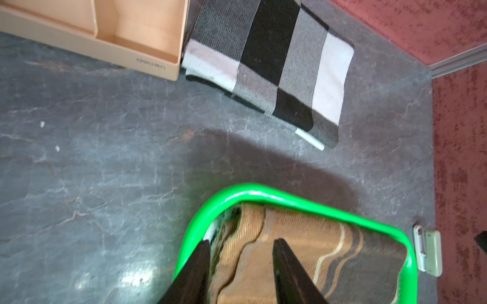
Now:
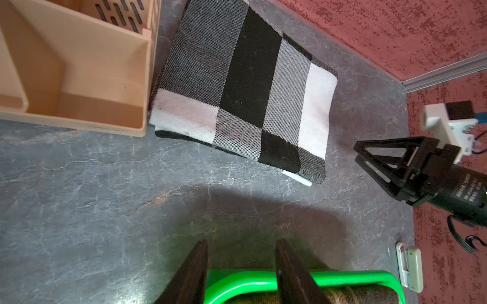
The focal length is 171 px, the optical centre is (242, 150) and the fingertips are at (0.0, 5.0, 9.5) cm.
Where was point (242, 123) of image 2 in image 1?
[260, 78]
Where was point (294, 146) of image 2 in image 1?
[308, 107]
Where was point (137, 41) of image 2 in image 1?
out of view
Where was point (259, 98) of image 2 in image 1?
[276, 59]
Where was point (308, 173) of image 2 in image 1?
[321, 134]
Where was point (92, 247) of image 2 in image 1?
[132, 164]
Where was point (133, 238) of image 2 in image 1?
[163, 163]
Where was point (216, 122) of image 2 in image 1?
[237, 73]
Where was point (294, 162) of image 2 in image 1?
[307, 119]
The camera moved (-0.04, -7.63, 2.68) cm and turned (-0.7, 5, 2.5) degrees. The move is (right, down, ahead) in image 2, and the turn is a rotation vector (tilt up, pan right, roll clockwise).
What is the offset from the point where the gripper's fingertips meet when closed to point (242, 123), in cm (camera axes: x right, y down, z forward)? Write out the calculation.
Same point in image 1: (260, 78)
Lens distortion: small, but non-square pixels can throw off triangulation
Depth by eye ≈ 25.3 cm
Right of the camera ≈ 0.1 cm
Down from the camera ≈ -3.8 cm
From the fingertips = (right, down, depth) − fingertips = (0.1, -3.8, 25.3) − (0.0, 5.0, 9.5) = (0.1, -8.8, 15.8) cm
Between the fingers? no
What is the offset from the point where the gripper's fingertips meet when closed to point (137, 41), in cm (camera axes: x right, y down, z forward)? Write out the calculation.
Same point in image 1: out of view, so can't triangulate
Depth by eye ≈ 13.6 cm
Right of the camera ≈ -8.4 cm
Down from the camera ≈ -8.2 cm
From the fingertips = (right, down, depth) − fingertips = (-8.4, -8.2, 13.6) − (0.0, 5.0, 9.5) = (-8.4, -13.2, 4.1) cm
Between the fingers? no
